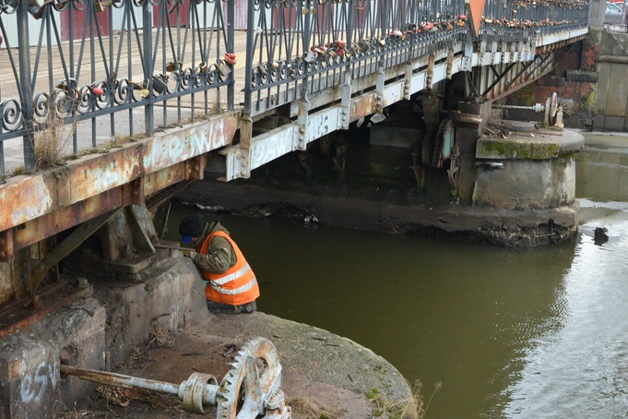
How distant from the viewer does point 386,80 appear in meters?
10.9

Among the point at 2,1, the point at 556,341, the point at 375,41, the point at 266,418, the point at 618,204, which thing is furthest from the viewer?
the point at 618,204

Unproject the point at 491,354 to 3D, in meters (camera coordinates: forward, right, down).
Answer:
(11.36, 2.27, 1.86)

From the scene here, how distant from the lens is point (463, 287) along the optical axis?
45.9 feet

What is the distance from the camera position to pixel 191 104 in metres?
6.69

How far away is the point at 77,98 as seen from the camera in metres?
5.02

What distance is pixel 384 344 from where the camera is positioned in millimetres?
11496

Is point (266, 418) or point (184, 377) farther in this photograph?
point (184, 377)

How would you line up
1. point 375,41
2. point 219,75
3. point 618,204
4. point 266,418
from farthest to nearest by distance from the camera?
point 618,204, point 375,41, point 219,75, point 266,418

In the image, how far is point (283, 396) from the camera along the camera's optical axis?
555 cm

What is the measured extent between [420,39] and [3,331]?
22.1 ft

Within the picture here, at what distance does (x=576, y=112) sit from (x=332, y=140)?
1528cm

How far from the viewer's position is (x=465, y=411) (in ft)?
32.1

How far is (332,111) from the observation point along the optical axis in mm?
8727

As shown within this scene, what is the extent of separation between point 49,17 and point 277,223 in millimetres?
12085

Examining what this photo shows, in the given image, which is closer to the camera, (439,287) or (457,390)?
(457,390)

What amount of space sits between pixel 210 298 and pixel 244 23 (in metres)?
8.79

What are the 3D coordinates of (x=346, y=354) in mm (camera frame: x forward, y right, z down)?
(7340, 266, 1196)

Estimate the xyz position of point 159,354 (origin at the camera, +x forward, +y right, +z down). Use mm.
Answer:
(6881, -1186, 1113)

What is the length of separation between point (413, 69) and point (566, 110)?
18.0 meters

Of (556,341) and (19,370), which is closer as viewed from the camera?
(19,370)

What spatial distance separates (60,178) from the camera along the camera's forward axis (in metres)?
4.85

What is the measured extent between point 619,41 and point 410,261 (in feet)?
58.0
